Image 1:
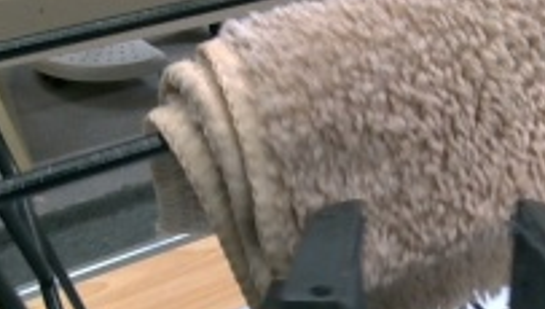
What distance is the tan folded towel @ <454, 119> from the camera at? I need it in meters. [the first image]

0.124 m

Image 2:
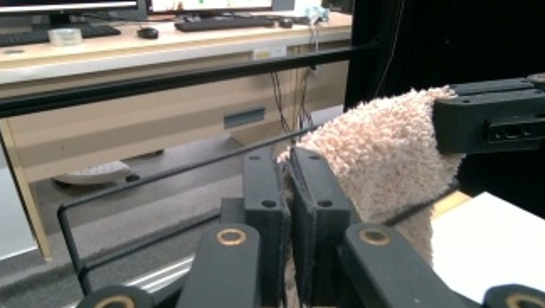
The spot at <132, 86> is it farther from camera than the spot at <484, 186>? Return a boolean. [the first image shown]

true

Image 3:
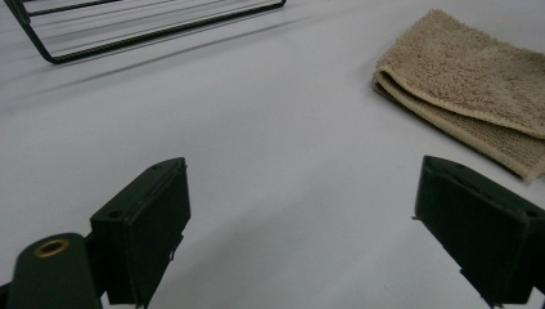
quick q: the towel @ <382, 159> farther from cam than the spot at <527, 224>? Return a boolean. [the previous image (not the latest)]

false

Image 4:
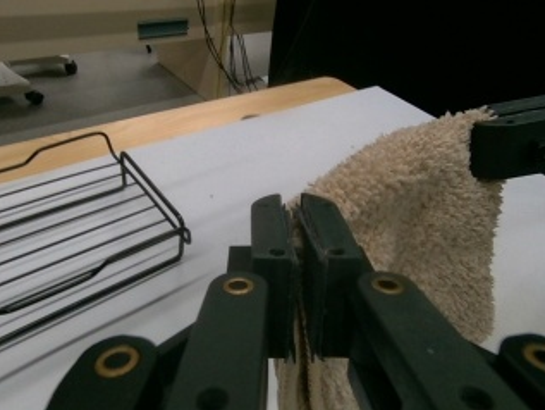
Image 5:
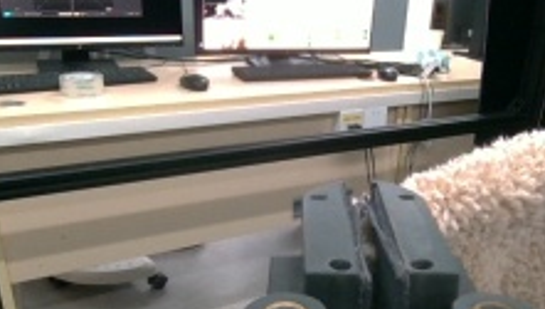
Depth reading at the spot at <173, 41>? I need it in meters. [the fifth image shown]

1.704 m

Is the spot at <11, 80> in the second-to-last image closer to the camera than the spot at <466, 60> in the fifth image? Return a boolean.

true

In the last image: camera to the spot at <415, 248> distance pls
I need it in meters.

0.081 m

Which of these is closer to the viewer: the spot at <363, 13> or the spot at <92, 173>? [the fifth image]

the spot at <92, 173>

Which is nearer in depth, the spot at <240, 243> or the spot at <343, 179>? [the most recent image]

the spot at <343, 179>

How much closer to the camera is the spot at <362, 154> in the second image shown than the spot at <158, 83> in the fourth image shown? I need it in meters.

1.750 m

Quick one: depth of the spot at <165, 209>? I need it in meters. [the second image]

1.620 m

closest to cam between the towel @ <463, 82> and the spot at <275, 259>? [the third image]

the spot at <275, 259>

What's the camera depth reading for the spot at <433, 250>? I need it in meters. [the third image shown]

0.140 m

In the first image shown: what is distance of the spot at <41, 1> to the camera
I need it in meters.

1.297 m

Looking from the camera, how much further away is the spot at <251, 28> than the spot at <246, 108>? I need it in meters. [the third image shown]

0.055 m

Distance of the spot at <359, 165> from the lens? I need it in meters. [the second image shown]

0.156 m

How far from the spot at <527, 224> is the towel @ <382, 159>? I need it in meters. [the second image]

0.603 m

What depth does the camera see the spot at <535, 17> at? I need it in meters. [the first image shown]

0.123 m

